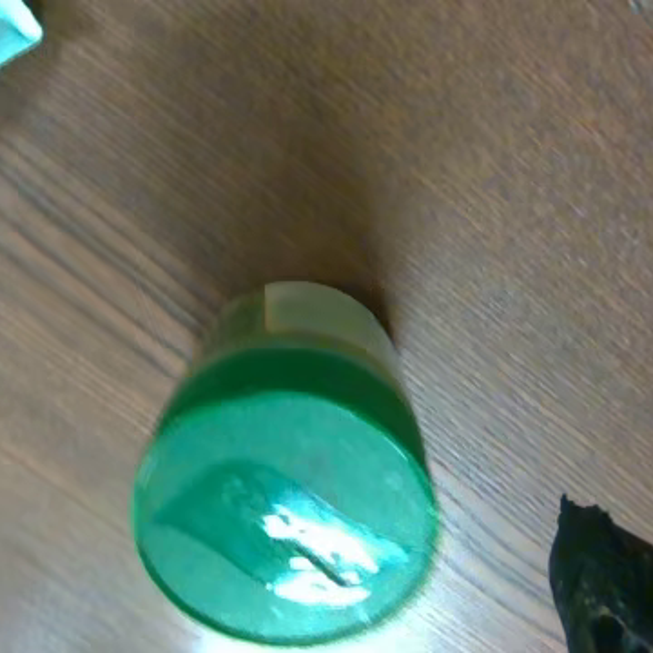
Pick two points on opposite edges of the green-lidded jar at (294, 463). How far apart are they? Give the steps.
Actual size ~ 6.1 cm
Opposite edges: (135, 503), (417, 433)
Size in the image = sqrt((417 - 135)**2 + (503 - 433)**2) = 291 px
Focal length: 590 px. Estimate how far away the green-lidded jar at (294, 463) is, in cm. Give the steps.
Distance from the camera = focal length * actual size / size in the image = 590 * 6.1 / 291 = 12.4 cm
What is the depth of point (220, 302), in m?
0.198
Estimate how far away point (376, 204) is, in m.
0.182
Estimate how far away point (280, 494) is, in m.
0.119
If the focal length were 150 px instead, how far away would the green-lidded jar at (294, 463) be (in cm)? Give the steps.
Distance from the camera = focal length * actual size / size in the image = 150 * 6.1 / 291 = 3.1 cm
